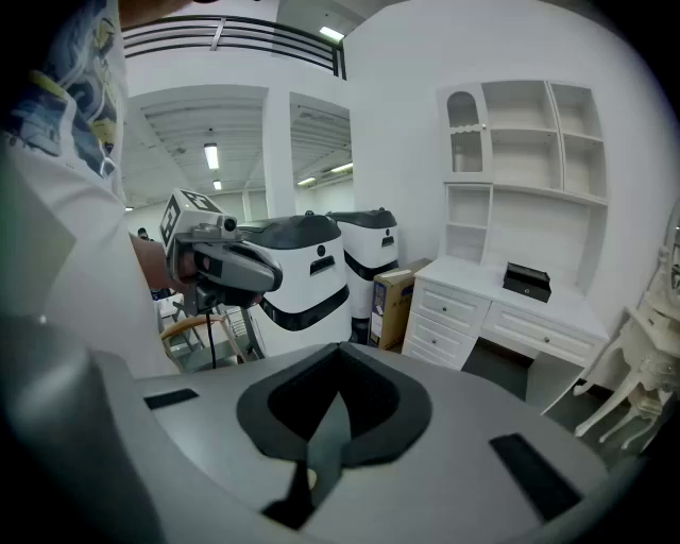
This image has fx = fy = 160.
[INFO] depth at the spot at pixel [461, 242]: 1041mm
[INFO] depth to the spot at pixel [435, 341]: 800mm
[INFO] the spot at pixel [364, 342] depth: 1325mm
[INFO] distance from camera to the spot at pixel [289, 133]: 1214mm
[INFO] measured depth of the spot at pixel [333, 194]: 4703mm
